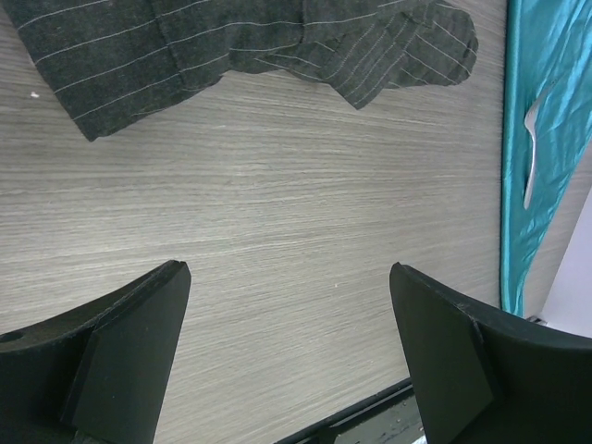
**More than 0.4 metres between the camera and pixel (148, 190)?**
nope

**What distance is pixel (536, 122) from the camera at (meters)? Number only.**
0.464

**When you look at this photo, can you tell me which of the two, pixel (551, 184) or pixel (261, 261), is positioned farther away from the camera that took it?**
pixel (551, 184)

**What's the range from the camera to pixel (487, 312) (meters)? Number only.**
0.091

